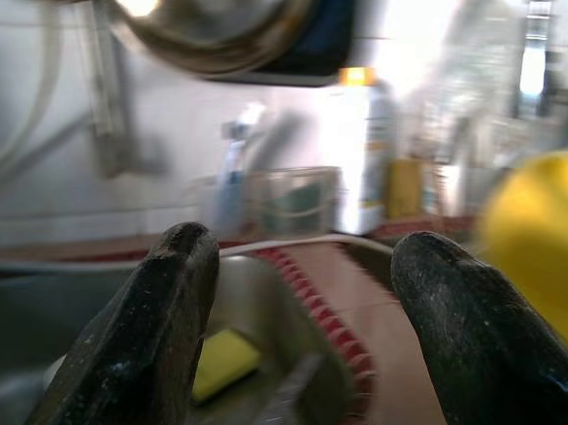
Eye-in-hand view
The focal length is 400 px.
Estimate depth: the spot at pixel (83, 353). 6.0 centimetres.
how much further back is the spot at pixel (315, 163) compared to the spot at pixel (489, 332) 55.8 centimetres.
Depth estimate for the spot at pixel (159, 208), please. 57.1 centimetres.
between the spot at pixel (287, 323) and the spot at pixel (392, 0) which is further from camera The spot at pixel (392, 0).
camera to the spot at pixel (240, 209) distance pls 54.0 centimetres.
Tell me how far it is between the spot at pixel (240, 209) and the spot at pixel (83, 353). 48.2 centimetres.
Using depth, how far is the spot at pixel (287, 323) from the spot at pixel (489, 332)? 40.2 centimetres.
